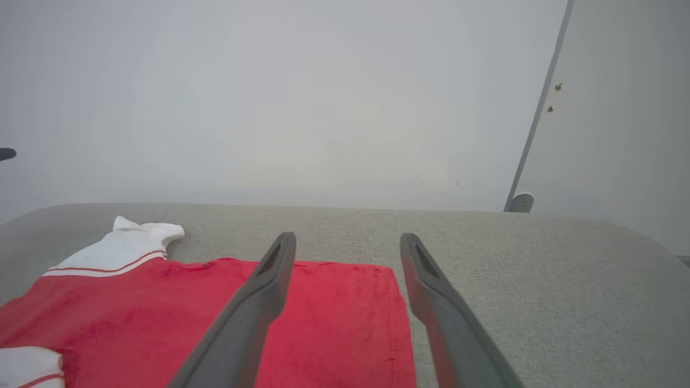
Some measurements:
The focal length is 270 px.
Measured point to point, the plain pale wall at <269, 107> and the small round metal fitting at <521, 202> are 54.0 cm apart.
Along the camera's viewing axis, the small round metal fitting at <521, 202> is 55.4 cm out.
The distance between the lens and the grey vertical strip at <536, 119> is 45.2 cm.
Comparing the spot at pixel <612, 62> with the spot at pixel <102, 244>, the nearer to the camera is the spot at pixel <102, 244>.
